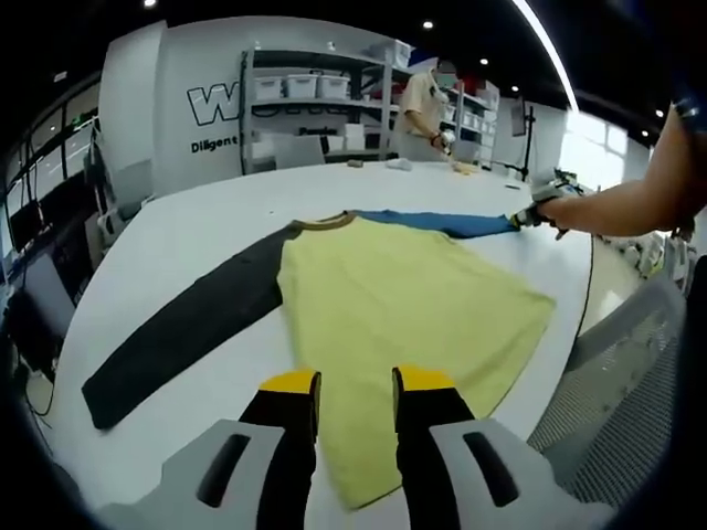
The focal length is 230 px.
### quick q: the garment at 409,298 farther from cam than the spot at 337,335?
Yes

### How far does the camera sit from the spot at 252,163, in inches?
68.6

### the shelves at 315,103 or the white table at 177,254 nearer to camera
white table

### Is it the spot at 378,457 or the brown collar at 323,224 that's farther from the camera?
brown collar at 323,224

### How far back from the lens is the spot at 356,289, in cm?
28.8

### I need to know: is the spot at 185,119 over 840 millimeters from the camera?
Yes

